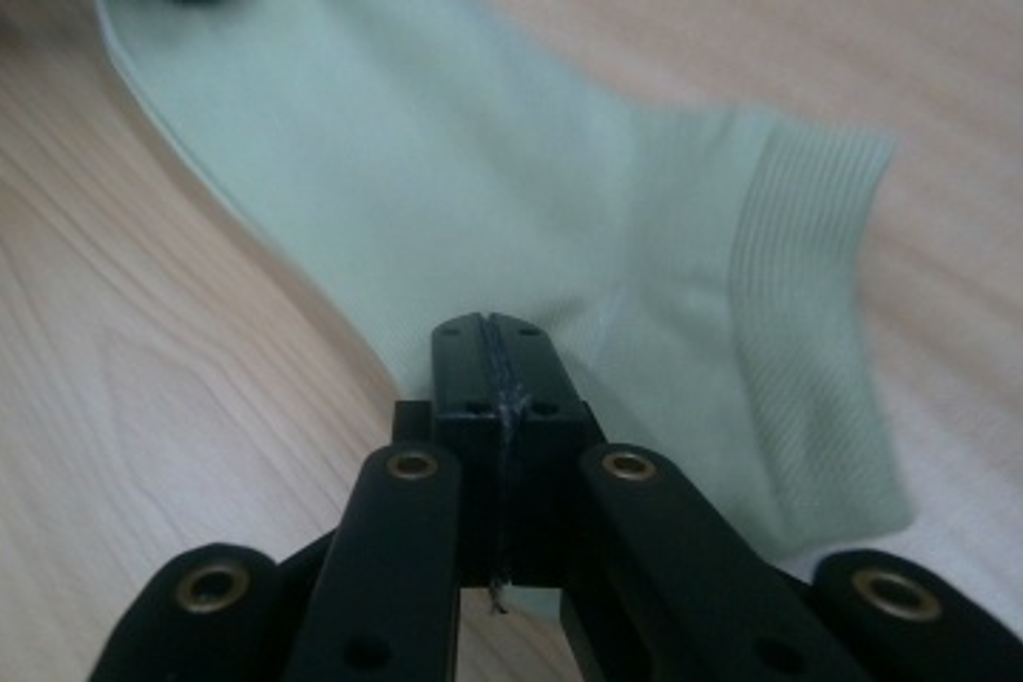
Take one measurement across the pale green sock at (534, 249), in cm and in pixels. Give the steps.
Real size ≈ 14.5 cm
Edges: (158, 123), (861, 359)
Apparent size = sqrt((861 - 158)^2 + (359 - 123)^2) = 742 px
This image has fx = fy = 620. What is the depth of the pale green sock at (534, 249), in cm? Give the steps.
Distance from the camera = focal length * real size / apparent size = 620 * 14.5 / 742 = 12.1 cm
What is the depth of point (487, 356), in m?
0.089
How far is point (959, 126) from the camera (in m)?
0.125
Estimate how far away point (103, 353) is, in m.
0.131
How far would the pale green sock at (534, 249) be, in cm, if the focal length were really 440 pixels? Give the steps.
Distance from the camera = focal length * real size / apparent size = 440 * 14.5 / 742 = 8.6 cm
